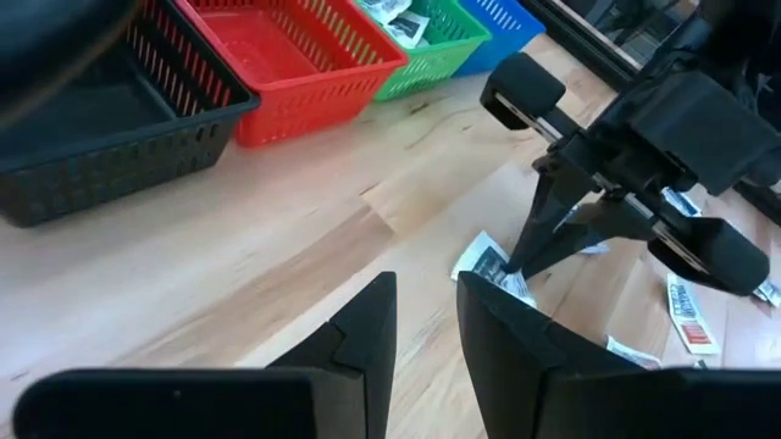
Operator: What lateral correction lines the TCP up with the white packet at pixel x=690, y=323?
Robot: Right by 21.7 centimeters
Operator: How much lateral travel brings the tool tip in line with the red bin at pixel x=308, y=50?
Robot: Left by 7.5 centimeters
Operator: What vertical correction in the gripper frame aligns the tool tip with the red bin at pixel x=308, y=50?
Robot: Up by 7.6 centimeters
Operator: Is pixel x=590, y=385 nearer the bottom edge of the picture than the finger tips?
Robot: Yes
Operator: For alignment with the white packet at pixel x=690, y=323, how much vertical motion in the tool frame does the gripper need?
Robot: Down by 12.0 centimeters
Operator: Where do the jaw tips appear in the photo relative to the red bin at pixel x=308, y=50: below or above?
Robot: Below
